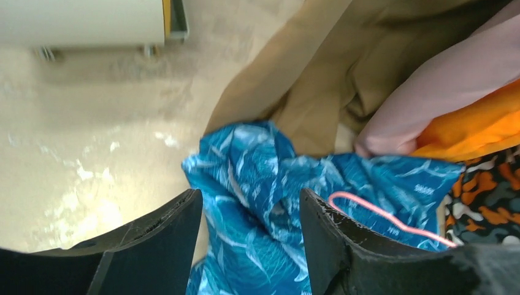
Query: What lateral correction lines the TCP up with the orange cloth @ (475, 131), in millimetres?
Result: right 259
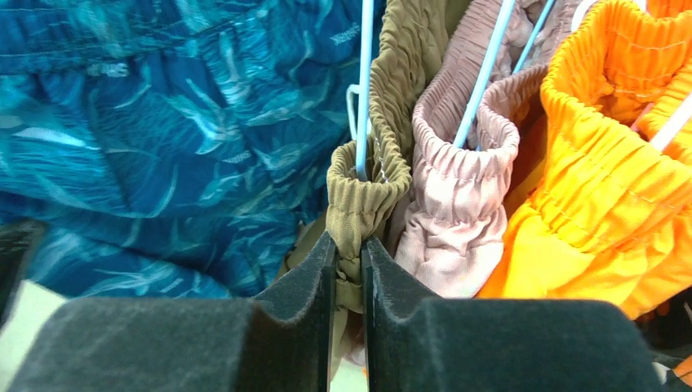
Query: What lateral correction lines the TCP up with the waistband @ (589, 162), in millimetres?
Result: right 95
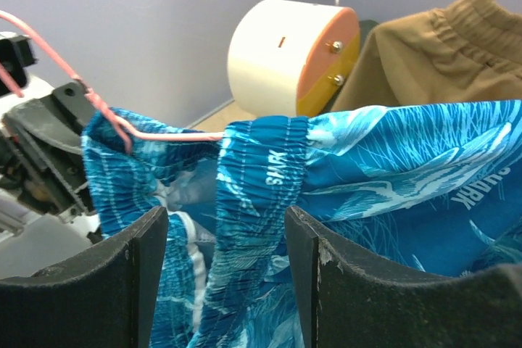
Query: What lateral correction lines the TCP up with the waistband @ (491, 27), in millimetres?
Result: right 207
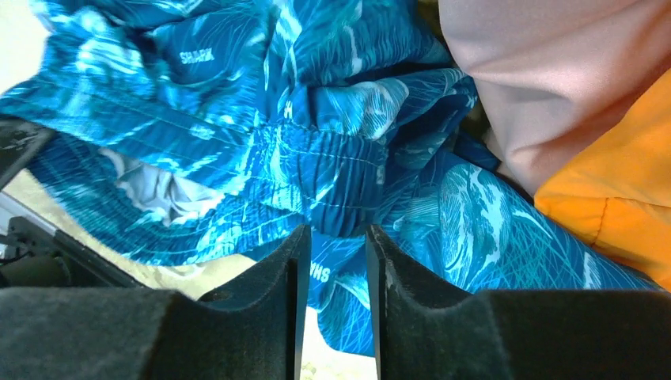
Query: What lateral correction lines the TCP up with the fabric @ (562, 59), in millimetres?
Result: right 68
